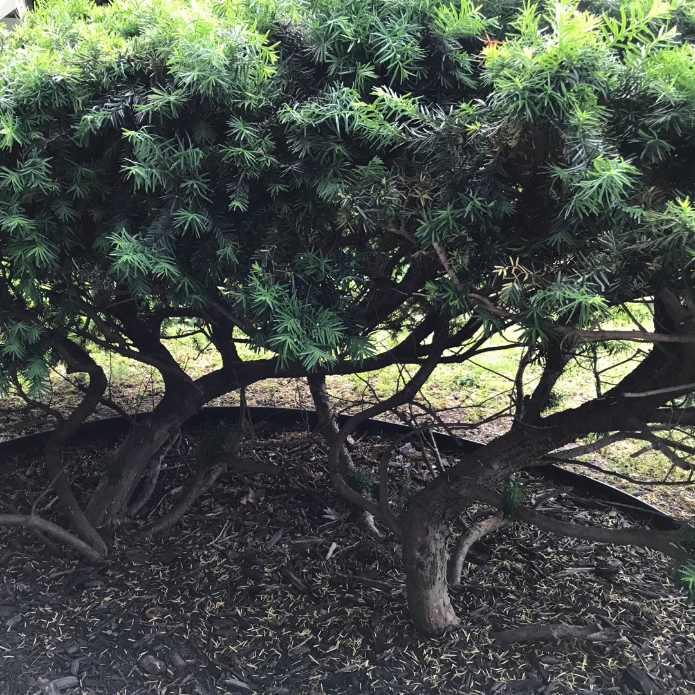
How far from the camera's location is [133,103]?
67.5 inches

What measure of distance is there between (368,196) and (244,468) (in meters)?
2.05

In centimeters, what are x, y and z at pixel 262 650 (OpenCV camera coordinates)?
(-39, 137, 258)

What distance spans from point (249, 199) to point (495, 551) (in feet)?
8.03

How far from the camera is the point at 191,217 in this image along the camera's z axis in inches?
64.9

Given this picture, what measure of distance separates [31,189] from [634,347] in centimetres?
269

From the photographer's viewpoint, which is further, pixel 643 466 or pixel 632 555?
pixel 643 466

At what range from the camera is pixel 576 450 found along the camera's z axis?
235 cm

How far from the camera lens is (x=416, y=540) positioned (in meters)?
2.62

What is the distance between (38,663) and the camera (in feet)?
8.25

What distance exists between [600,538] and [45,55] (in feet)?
8.46

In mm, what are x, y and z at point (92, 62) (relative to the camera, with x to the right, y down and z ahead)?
(-767, -856, 1715)

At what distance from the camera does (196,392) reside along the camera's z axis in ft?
10.7

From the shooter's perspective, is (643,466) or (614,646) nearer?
(614,646)

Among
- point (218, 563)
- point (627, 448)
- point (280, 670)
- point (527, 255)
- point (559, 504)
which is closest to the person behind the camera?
point (527, 255)

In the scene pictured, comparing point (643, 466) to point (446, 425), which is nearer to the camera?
point (446, 425)

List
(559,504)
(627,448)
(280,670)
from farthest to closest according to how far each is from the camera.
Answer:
(627,448)
(559,504)
(280,670)

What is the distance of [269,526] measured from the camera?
3.38m

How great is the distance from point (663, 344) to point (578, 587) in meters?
1.58

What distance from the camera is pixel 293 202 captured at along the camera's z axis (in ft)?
5.80

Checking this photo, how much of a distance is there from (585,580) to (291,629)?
157 cm

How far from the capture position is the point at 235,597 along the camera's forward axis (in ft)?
9.39

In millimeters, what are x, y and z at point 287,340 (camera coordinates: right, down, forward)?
(-166, -19, 1571)
